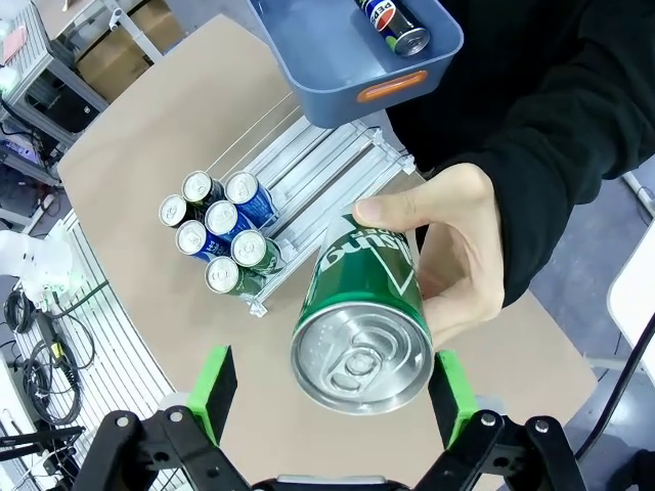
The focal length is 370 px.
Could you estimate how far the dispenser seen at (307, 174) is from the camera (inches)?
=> 25.8 in
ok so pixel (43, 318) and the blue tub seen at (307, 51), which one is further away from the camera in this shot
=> pixel (43, 318)
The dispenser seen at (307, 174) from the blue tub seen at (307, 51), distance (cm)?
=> 25.5 cm
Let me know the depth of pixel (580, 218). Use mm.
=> 1426 mm
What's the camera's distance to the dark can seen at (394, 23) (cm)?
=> 38.2 cm
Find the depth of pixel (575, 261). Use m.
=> 1.400 m
